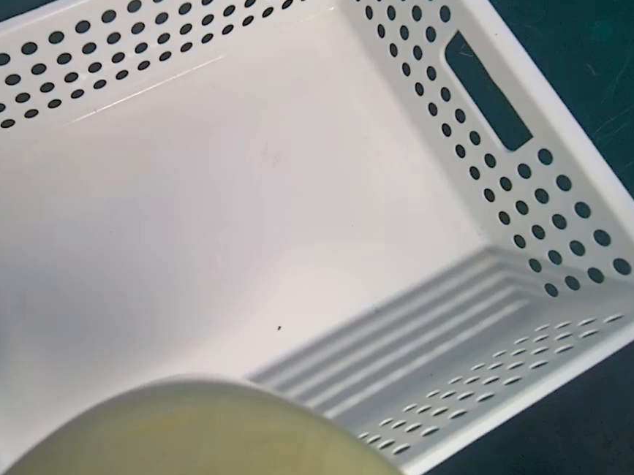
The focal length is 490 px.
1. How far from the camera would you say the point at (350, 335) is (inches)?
11.5 inches
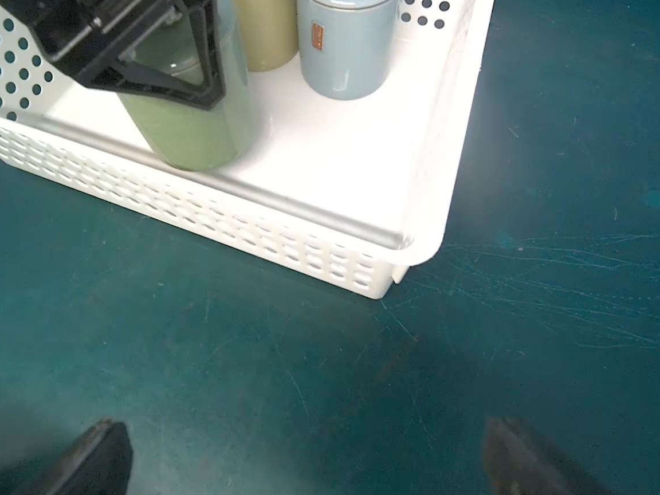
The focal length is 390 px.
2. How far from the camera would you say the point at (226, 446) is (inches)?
8.7 inches
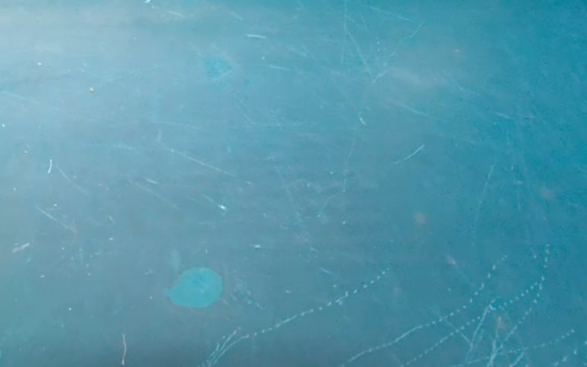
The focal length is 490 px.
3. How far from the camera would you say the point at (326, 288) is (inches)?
7.6 inches
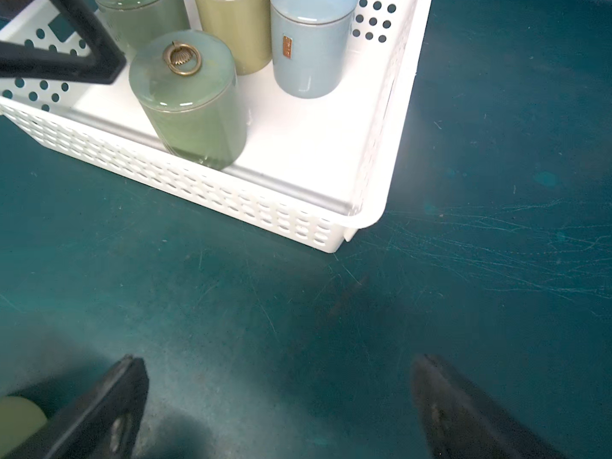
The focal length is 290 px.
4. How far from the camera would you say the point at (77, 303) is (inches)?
8.5 inches
